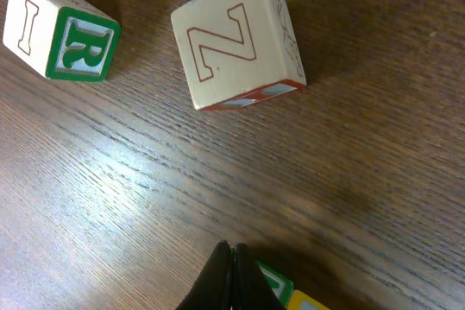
1. From the fingertips, how far forward (along the gripper axis) is the blank-topped block @ (61, 34)? (in centimeters) Leave out the unit.
4.5
2. In order to align with the blank-topped block @ (61, 34), should the arm translate left or right?
left
3. The blank-topped block @ (61, 34) - up or down from the tool axis in the wrist image?
up
